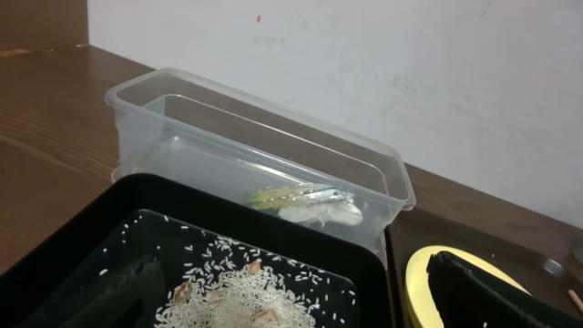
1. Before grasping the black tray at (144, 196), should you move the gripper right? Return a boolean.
false
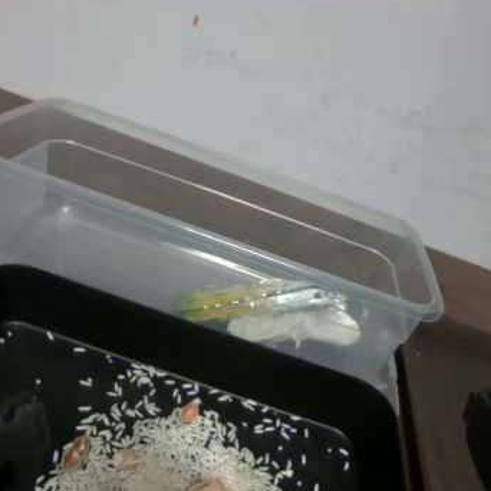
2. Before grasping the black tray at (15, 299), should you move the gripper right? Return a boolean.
false
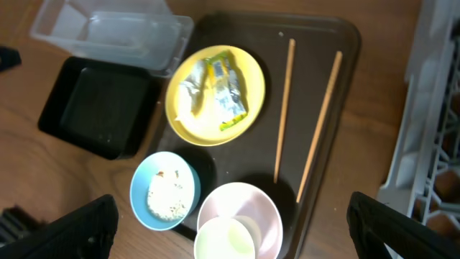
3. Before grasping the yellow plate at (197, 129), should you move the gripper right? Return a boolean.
false
